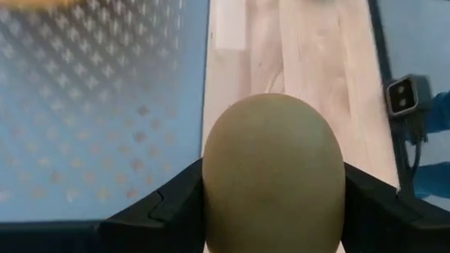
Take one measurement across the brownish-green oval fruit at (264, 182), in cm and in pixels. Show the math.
True size ≈ 4.3 cm
Opposite edges: (204, 182), (344, 182)
Apparent size = 344 - 204 = 140 px
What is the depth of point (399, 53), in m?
1.463
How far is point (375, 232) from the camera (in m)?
0.071
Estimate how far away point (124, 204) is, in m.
0.140
